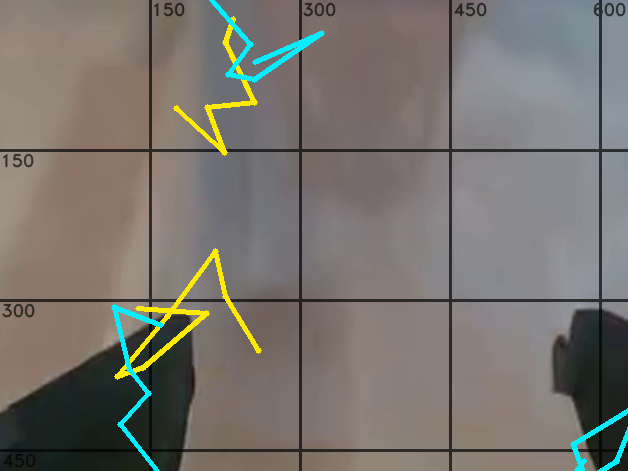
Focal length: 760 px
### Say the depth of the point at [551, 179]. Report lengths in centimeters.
About 36.0 cm

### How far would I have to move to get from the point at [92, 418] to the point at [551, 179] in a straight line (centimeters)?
About 32.1 cm

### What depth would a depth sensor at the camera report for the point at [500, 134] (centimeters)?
About 38.0 cm

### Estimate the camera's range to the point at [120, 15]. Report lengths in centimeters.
About 42.2 cm

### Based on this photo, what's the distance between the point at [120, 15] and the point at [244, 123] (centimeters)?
About 11.7 cm

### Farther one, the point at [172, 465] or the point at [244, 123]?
The point at [244, 123]

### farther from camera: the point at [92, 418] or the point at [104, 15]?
The point at [104, 15]

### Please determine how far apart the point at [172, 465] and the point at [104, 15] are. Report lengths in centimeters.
About 37.1 cm

